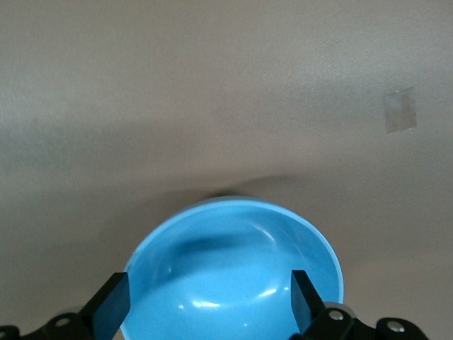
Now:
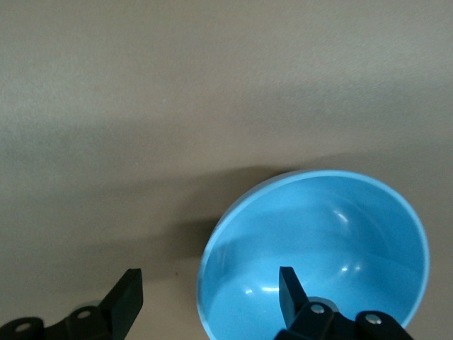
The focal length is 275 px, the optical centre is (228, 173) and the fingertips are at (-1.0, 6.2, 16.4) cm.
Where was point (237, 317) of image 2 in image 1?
[169, 330]
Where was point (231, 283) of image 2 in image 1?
[162, 295]
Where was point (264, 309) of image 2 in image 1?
[194, 324]
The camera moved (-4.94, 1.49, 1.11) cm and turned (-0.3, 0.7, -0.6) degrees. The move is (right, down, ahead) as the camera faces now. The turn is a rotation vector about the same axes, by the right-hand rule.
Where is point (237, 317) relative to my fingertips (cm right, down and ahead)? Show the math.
In image 1: (169, 330)
Lens distortion: small
With the camera's turn undone = (169, 330) rotated by (0.3, -0.7, 0.6) degrees = (164, 328)
Shift in x = 164 - 237 = -73 px
Pixels from centre = 164 - 228 = -64 px
Depth = (focal length * move right - pixels from centre * move ahead) / shift = (275 * (-4.94) - (-64) * 1.11) / (-73) = (-1358.5 - (-71.04)) / (-73) = -1287.46 / (-73) = 17.6 cm
Right of the camera = (x - centre x) * depth / focal length = (237 - 228) * 17.6 / 275 = 0.6 cm
Down from the camera = (y - centre y) * depth / focal length = (317 - 173) * 17.6 / 275 = 9.2 cm
From the fingertips = (right, down, depth) - fingertips = (0.6, 9.2, 17.6) - (-1.0, 6.2, 16.4) = (1.6, 3.0, 1.2) cm
Would closing now pinch that exact spot? no
